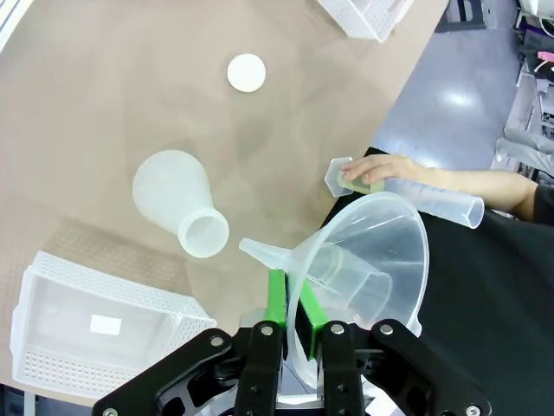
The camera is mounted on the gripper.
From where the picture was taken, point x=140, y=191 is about 15 inches away.
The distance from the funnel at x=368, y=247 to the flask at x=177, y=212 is 7 inches.
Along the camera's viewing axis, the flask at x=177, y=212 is 12 inches out.
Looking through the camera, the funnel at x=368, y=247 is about 7 inches away.
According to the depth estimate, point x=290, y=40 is 17 inches from the camera.
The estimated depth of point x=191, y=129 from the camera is 16 inches.
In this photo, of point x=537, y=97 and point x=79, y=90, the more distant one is point x=537, y=97.
